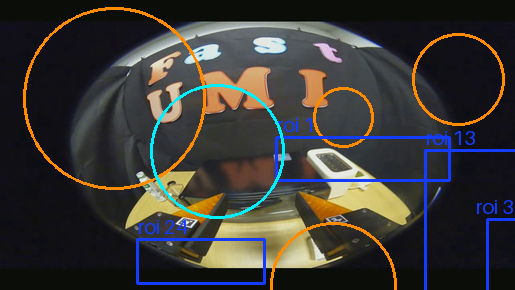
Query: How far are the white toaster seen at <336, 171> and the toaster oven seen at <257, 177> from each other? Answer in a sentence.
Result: It comes to 27.8 cm.
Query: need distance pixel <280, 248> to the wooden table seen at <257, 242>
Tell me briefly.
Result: Roughly 7.3 cm in a straight line.
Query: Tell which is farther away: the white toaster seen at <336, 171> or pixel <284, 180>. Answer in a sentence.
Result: The more distant is the white toaster seen at <336, 171>.
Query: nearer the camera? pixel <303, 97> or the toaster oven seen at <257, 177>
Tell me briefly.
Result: Closer: the toaster oven seen at <257, 177>
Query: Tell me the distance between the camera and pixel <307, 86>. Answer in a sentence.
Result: It's about 62.1 cm away.
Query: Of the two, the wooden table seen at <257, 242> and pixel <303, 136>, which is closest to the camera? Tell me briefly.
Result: The wooden table seen at <257, 242>.
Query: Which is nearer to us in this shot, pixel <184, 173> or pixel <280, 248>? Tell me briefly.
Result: Pixel <280, 248>, it seems.
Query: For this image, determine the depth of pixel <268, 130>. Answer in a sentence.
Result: It's 71.7 cm away.
